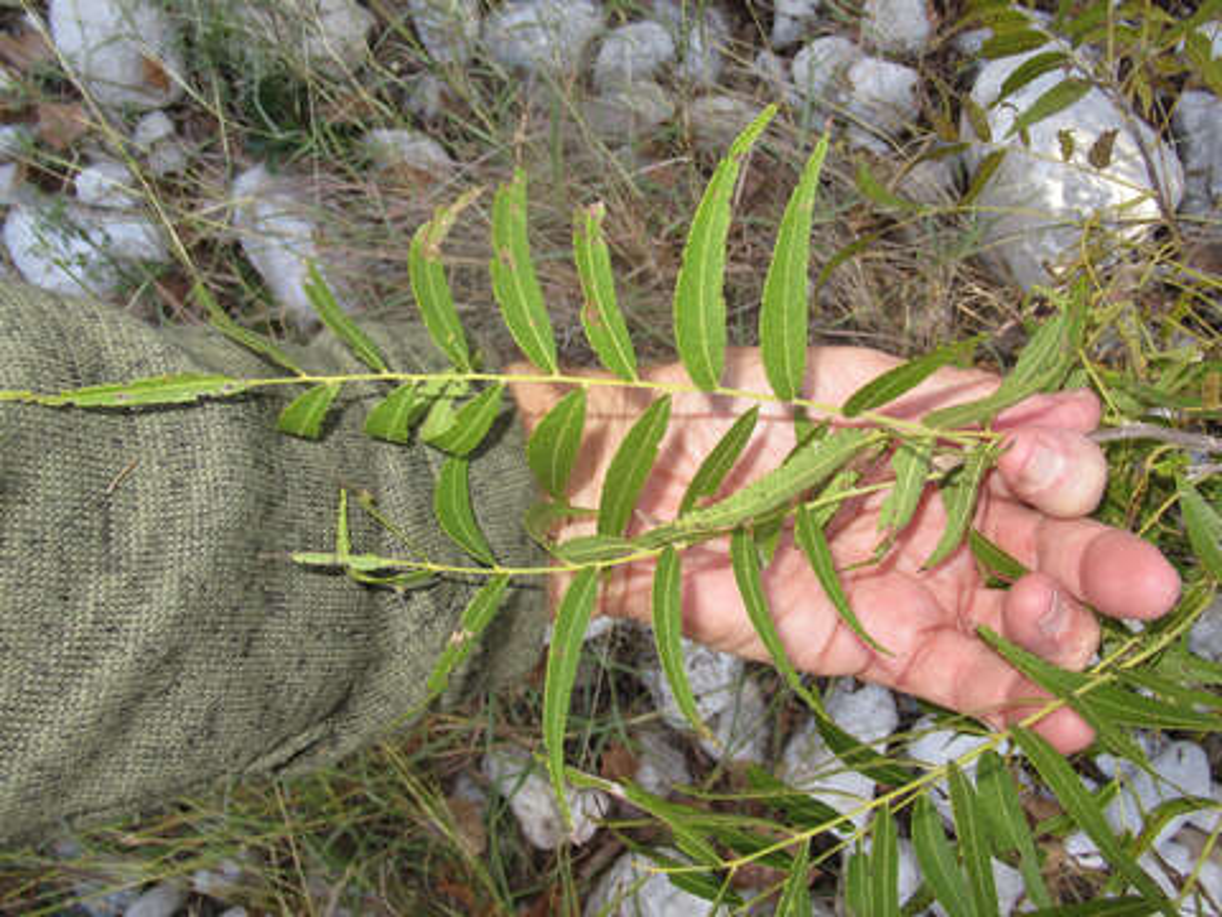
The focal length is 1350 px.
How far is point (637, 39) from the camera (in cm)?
63.2
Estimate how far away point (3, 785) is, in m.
0.376
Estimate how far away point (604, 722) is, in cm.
63.0
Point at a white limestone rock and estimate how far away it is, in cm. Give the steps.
Pixel: (1057, 184)
Opposite edges: (966, 159), (1179, 199)
Apparent size = sqrt((1179 - 966)**2 + (199 - 159)**2) = 217 px
Actual size ~ 9.0 cm
Depth = focal length * actual size / apparent size = 1350 * 9.0 / 217 = 56.0 cm
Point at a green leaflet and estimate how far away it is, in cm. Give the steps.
Pixel: (709, 268)
Opposite edges: (691, 378), (770, 105)
Apparent size = sqrt((770 - 691)**2 + (378 - 105)**2) = 284 px
Actual size ~ 7.0 cm
Depth = focal length * actual size / apparent size = 1350 * 7.0 / 284 = 33.3 cm
